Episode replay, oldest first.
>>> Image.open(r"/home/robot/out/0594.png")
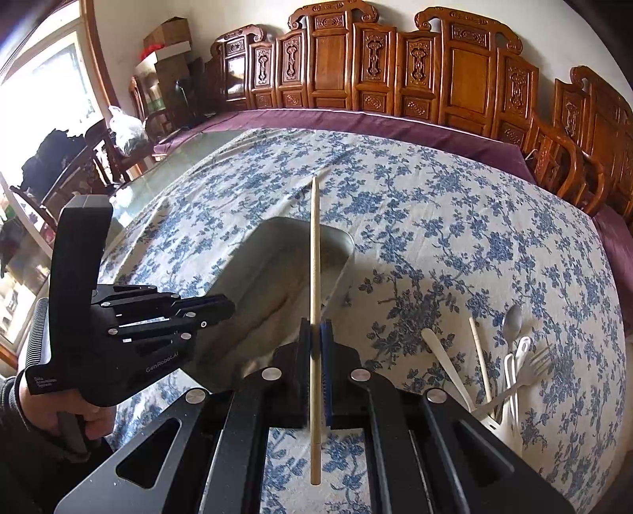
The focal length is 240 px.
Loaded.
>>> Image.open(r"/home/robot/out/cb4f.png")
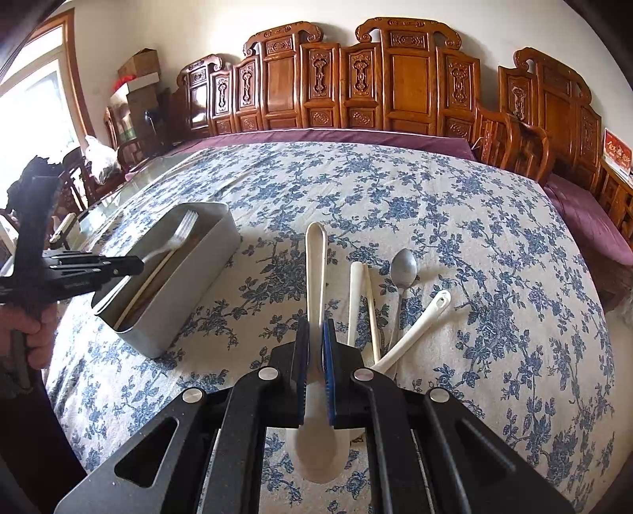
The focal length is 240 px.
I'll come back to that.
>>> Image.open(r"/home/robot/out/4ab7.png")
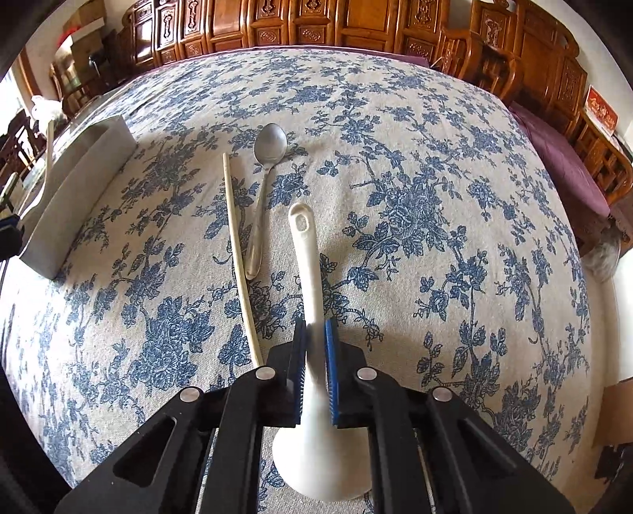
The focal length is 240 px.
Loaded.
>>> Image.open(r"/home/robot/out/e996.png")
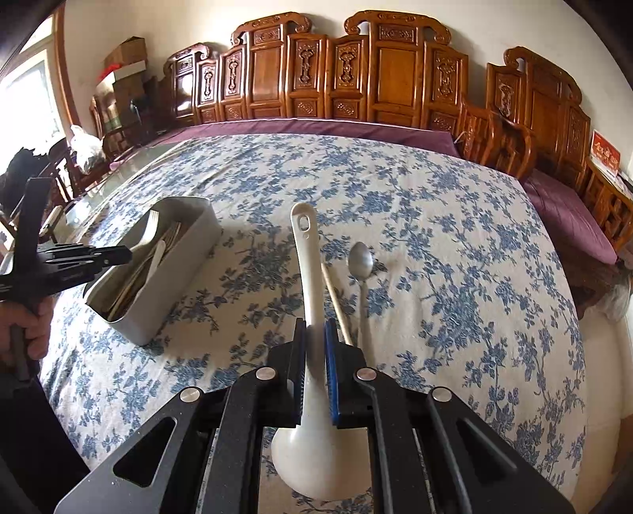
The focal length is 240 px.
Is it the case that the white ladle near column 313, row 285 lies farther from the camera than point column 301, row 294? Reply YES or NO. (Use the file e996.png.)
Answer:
NO
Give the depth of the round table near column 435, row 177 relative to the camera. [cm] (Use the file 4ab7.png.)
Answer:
18.2
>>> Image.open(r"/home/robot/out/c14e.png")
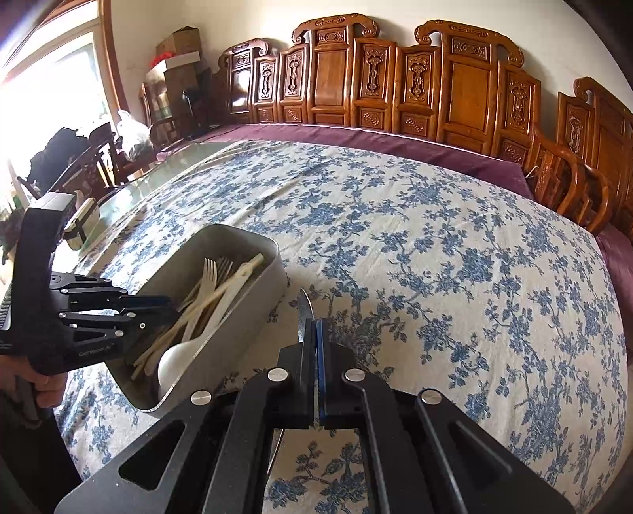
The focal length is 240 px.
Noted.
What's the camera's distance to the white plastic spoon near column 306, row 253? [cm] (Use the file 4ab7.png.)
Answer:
13.4
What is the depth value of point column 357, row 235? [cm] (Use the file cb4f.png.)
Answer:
30.2
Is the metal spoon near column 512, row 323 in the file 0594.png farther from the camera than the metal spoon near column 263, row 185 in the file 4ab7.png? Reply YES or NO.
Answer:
YES
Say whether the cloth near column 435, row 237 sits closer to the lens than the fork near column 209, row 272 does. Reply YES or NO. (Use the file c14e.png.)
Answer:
NO
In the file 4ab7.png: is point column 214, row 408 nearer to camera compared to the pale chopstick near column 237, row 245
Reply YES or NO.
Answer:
YES
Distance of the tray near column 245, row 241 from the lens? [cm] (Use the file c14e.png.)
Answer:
26.9
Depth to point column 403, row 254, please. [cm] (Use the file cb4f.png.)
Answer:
24.8
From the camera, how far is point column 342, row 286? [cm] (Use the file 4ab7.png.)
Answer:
14.0
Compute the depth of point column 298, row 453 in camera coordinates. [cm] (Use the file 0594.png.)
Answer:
17.5
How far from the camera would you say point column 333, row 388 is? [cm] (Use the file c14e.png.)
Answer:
7.5
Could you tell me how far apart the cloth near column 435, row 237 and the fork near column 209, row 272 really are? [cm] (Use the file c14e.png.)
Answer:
28.8
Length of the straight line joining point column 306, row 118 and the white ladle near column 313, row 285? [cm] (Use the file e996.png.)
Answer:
125.3
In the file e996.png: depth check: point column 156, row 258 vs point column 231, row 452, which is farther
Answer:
point column 156, row 258
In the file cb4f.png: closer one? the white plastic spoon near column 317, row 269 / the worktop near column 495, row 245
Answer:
white plastic spoon
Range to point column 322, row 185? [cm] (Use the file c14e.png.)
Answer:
42.0
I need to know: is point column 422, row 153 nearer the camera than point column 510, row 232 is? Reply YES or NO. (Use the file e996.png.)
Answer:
NO
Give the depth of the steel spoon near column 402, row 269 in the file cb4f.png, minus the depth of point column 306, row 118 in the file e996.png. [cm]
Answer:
-85.9
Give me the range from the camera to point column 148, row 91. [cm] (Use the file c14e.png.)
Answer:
114.0
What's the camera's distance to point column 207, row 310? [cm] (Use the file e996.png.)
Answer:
24.8
